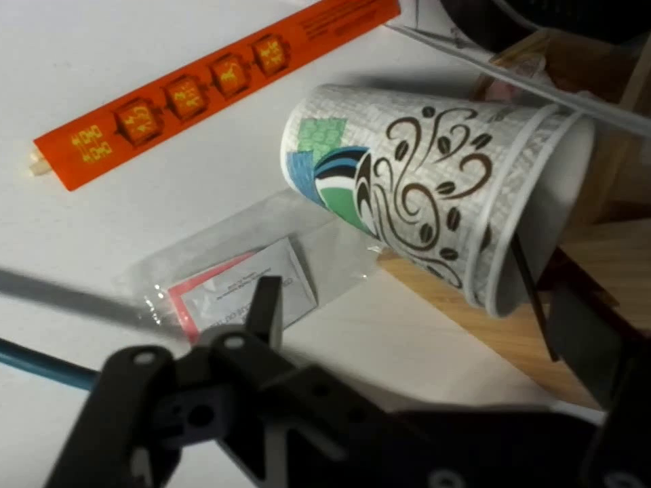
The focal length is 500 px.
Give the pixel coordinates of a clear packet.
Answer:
(330,251)

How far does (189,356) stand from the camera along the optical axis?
0.12 m

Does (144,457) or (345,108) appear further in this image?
(345,108)

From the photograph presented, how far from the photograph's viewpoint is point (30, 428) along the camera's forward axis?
220mm

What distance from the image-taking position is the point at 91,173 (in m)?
0.24

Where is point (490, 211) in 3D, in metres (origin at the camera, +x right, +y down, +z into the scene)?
(0.057, -0.011, 0.173)

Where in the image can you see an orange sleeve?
(215, 95)

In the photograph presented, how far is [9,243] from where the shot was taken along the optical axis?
22.1 cm

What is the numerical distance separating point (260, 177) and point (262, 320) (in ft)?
0.51

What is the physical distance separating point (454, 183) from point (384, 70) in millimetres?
154

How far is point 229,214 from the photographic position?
264mm

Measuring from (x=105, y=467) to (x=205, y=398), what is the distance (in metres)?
0.03

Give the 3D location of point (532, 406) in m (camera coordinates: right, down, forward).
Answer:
(0.142, 0.112, 0.343)

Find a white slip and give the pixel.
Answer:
[242,291]

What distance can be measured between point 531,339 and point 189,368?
223mm

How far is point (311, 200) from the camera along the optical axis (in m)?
0.26

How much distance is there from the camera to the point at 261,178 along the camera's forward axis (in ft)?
0.90

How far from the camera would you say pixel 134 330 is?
24.0 centimetres

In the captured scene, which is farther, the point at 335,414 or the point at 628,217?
the point at 628,217
